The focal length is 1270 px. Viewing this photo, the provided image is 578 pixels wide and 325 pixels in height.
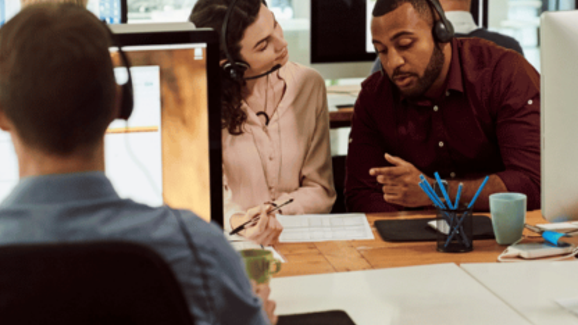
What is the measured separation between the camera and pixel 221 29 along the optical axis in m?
2.82

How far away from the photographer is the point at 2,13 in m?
4.21

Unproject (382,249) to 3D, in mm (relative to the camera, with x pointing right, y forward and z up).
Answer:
(171, 2300, -158)

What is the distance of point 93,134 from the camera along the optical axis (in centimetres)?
133

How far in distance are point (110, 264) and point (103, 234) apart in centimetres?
17

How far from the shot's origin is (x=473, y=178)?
277 centimetres

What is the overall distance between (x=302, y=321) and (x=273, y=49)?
1.14m

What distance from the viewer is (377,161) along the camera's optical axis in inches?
113

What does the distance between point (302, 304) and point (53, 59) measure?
2.40 feet

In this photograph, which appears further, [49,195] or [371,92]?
[371,92]

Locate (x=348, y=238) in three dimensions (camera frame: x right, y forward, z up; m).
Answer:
(0.11, 2.40, -0.14)

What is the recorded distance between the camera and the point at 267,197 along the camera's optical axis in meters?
2.82

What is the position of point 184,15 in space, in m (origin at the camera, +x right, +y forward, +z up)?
(-0.48, 5.87, 0.67)

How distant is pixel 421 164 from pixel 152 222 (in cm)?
161

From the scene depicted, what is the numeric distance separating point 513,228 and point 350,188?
23.7 inches

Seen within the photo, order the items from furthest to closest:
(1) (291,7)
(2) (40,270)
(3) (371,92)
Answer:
(1) (291,7), (3) (371,92), (2) (40,270)

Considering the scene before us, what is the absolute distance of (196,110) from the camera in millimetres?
1926

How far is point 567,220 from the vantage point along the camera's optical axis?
7.58ft

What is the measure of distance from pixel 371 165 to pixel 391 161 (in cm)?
26

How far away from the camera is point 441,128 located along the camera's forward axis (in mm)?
2835

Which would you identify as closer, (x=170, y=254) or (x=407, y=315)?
(x=170, y=254)

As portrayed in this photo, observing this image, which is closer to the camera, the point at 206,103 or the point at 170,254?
the point at 170,254

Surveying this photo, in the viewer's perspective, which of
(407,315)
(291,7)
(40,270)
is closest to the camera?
(40,270)
